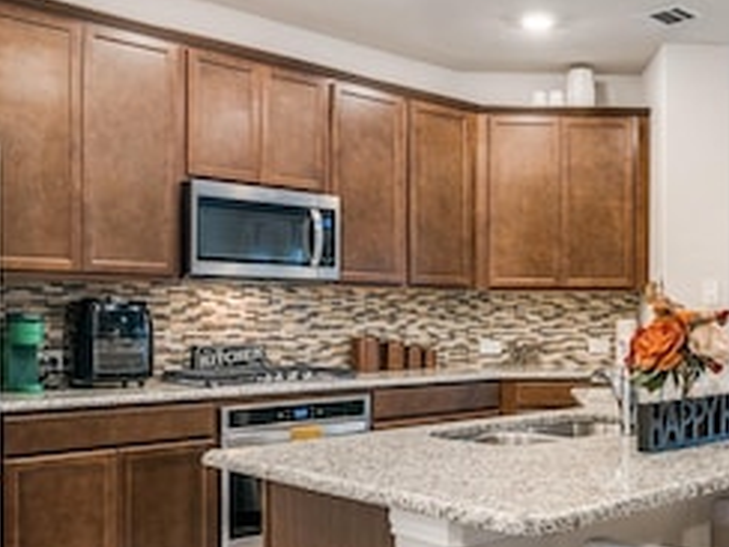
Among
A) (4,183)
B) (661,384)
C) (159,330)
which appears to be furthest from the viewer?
(159,330)

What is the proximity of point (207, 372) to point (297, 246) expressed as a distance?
2.22 feet

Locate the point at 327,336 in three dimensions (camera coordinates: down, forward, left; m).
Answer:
(0.33, 4.90, 0.16)

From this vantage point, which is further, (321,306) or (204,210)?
(321,306)

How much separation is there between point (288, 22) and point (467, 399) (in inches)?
78.2

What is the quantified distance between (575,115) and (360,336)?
1643 millimetres

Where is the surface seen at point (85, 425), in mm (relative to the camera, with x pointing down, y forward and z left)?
(549, 3567, 950)

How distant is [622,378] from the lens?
2.08 m

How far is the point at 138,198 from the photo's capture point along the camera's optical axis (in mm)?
4029

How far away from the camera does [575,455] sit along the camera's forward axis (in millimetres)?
1888

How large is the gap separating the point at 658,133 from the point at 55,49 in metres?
2.72

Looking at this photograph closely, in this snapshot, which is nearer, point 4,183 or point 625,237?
point 4,183

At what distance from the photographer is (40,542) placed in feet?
11.4

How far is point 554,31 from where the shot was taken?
174 inches

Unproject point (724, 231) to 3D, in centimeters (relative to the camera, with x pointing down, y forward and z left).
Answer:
(-22, 439, -180)

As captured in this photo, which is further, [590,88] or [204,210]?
[590,88]

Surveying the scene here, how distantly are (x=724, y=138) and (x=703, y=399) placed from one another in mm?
2835

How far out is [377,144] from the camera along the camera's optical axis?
187 inches

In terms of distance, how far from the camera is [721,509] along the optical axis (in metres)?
1.99

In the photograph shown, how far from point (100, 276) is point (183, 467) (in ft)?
2.69

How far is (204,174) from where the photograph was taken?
13.8ft

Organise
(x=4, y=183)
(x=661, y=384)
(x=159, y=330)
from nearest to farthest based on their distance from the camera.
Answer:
(x=661, y=384)
(x=4, y=183)
(x=159, y=330)

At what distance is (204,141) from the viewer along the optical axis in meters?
4.22
